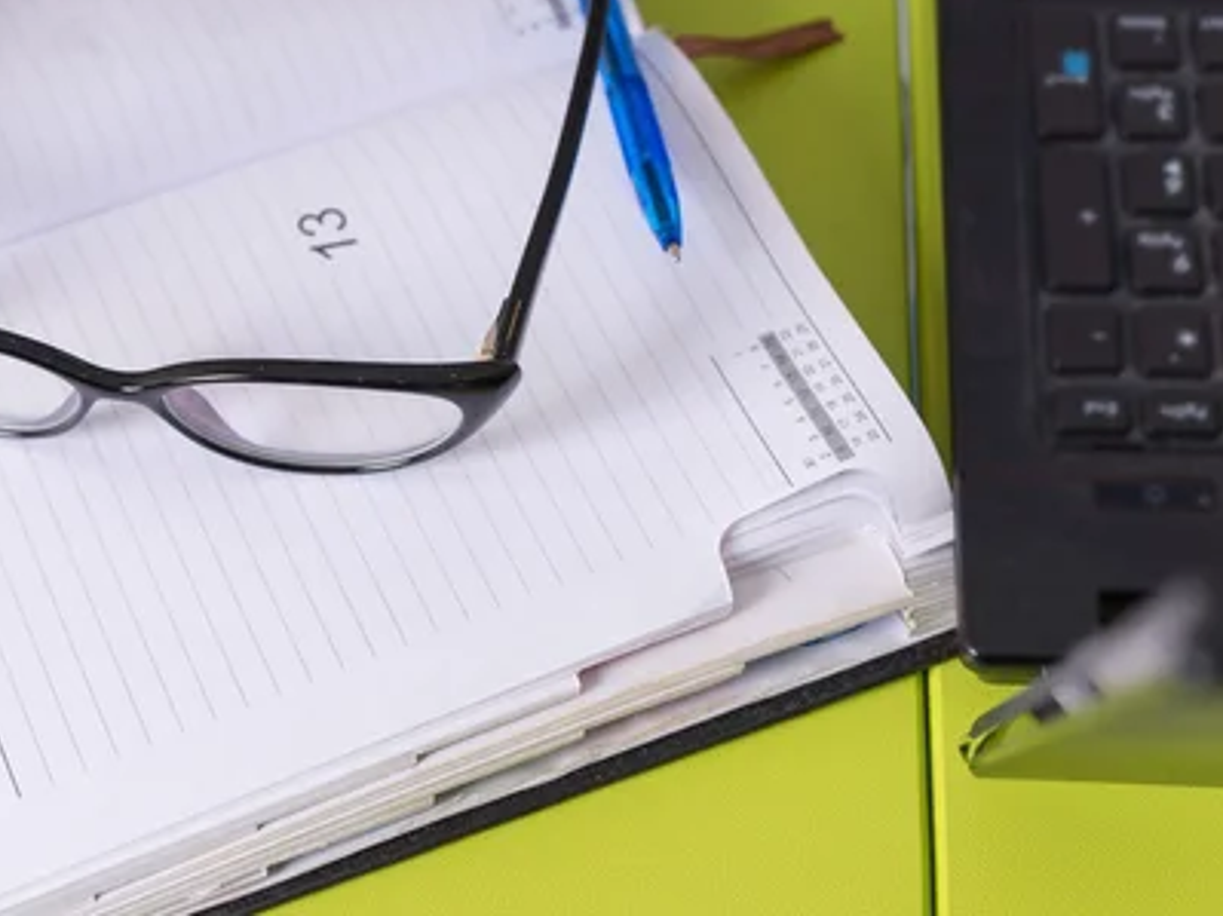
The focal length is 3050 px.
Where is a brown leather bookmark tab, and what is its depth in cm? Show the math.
Position in the image: (761, 44)
Edges: (681, 50), (844, 38)
Size in pixels = sqrt((844 - 681)^2 + (50 - 38)^2) = 163 px
Real size: about 3.5 cm
Depth = focal length * real size / size in pixels = 3050 * 3.5 / 163 = 65.5 cm
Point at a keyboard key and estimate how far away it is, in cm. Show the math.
Position in the image: (1077, 222)
Edges: (1068, 151), (1083, 289)
Size in pixels = sqrt((1083 - 1068)^2 + (289 - 151)^2) = 139 px
Real size: about 2.6 cm
Depth = focal length * real size / size in pixels = 3050 * 2.6 / 139 = 57.1 cm
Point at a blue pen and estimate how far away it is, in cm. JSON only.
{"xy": [620, 47], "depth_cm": 61.8}
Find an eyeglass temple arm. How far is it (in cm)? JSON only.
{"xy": [565, 151], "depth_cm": 59.1}
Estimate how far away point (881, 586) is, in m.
0.556
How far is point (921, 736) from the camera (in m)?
0.562
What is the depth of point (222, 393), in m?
0.574
